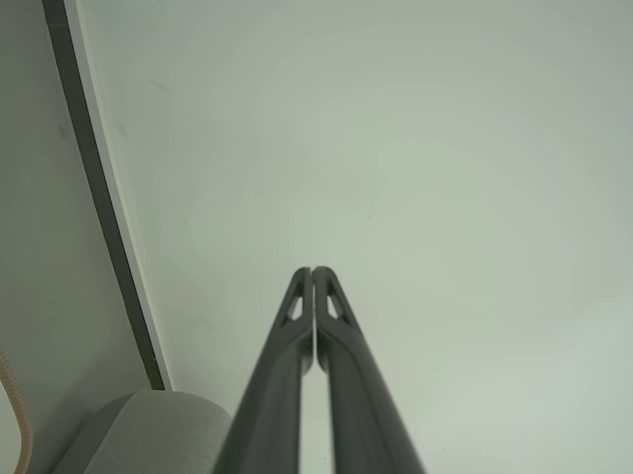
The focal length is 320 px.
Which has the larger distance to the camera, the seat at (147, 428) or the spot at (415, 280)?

spot at (415, 280)

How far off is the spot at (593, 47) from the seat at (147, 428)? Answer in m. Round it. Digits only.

1.11

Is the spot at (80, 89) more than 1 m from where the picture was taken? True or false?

false

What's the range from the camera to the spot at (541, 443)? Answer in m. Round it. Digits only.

1.02

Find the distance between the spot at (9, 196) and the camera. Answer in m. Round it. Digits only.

0.49

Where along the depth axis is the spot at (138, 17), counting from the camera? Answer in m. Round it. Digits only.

0.56

